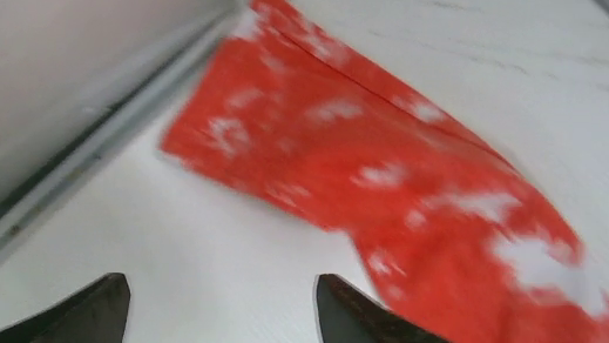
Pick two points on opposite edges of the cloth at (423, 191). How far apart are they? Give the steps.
Actual span ≈ 11.8 cm
Endpoints: (368, 272), (467, 129)
Span in pixels = √((467 - 368)² + (272 - 129)²) = 174 px
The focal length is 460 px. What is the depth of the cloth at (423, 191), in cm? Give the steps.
Distance = focal length · actual span / span in pixels = 460 · 11.8 / 174 = 31.2 cm
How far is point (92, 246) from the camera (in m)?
0.331
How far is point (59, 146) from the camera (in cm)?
38.2
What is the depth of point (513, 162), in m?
0.308
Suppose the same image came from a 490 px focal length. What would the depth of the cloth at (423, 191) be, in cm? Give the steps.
Distance = focal length · actual span / span in pixels = 490 · 11.8 / 174 = 33.2 cm
